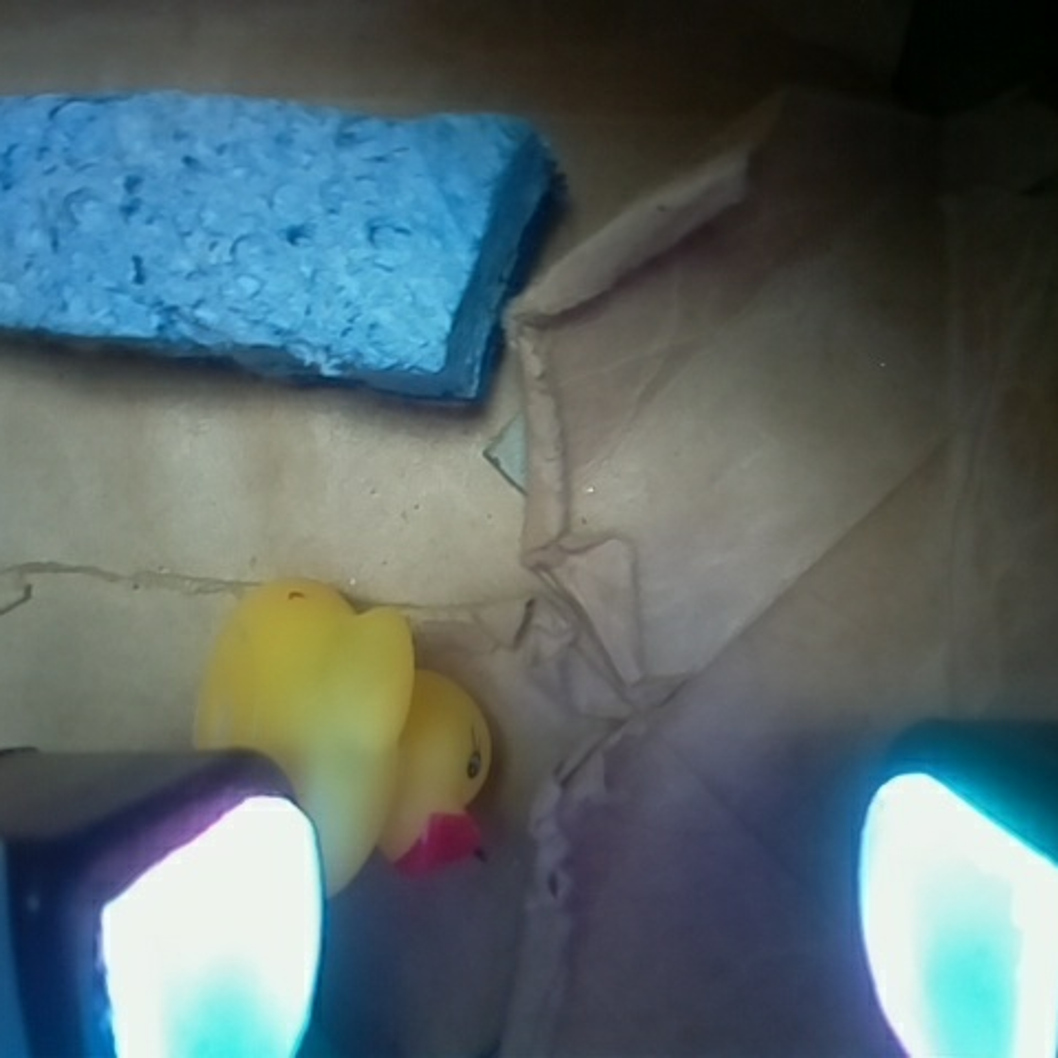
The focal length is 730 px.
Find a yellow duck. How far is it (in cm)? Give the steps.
Position in the image: (382, 748)
Edges: (235, 610), (458, 858)
Size in the image = √((458 - 235)² + (858 - 610)²) = 334 px
Real size ≈ 3.7 cm
Distance from the camera = focal length × real size / size in the image = 730 × 3.7 / 334 = 8.1 cm
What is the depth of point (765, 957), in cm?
8.9
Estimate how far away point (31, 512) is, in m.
0.09
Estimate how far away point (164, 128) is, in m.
0.07
